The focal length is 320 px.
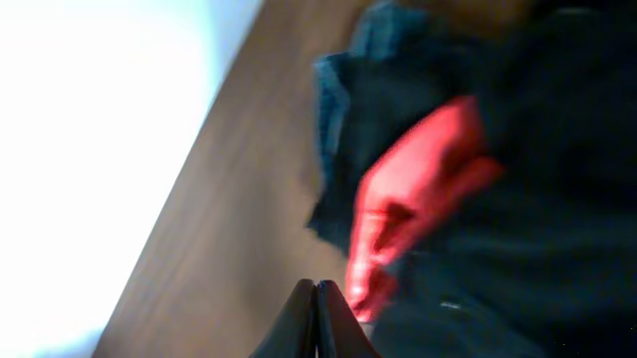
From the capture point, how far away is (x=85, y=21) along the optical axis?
1.128ft

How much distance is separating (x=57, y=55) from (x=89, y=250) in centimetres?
39.8

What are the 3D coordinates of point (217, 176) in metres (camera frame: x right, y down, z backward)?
(-0.163, -0.002, -0.536)

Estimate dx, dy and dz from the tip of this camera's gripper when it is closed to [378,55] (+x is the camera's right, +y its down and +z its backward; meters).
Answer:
(0.056, -0.143, -0.189)

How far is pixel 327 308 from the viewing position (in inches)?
2.82

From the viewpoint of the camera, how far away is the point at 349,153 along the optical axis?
1.042 feet

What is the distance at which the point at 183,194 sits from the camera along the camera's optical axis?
0.596 metres

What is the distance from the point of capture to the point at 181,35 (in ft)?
1.386

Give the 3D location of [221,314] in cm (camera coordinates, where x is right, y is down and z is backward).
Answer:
(-16.1, 23.4, -55.0)

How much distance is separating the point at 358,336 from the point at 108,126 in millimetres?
501

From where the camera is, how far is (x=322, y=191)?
35.5 centimetres

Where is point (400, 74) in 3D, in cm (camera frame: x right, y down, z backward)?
(7.3, -8.9, -27.5)

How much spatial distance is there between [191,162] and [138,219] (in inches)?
6.87

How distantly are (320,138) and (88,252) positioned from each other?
53.7 cm

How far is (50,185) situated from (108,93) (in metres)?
0.168

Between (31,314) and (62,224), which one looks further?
(31,314)

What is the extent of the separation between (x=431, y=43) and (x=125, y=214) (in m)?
0.583

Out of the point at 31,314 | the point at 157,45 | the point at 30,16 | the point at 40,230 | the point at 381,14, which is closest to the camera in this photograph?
the point at 381,14

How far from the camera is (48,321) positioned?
67.8 centimetres

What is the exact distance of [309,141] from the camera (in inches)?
16.72

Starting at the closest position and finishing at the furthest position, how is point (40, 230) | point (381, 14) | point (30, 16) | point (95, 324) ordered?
point (381, 14) → point (30, 16) → point (40, 230) → point (95, 324)

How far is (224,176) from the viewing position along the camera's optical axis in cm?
52.6

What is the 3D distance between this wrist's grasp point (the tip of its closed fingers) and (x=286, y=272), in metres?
0.381

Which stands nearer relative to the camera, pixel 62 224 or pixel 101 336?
pixel 62 224

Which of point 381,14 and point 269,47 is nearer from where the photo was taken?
point 381,14

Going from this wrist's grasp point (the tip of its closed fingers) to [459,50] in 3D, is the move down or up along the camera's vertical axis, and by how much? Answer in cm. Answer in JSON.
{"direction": "up", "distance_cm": 13.8}

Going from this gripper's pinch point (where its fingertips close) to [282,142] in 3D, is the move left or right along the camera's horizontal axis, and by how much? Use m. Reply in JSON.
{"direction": "left", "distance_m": 0.046}
